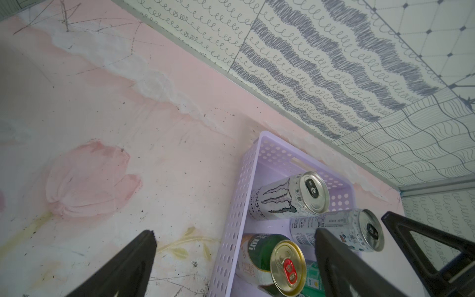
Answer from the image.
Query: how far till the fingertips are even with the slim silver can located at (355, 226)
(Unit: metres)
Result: Roughly 0.105 metres ahead of the tips.
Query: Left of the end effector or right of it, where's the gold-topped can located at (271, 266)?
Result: Right, as far as I can tell.
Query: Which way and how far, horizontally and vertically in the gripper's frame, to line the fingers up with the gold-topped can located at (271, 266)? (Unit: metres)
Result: Move the gripper 0.043 metres right and 0.118 metres down.
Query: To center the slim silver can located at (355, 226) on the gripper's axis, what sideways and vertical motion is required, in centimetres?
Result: You'd move 17.8 centimetres right and 12.2 centimetres down.
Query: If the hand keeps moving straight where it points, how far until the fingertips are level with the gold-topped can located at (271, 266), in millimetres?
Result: About 51 millimetres along the axis.
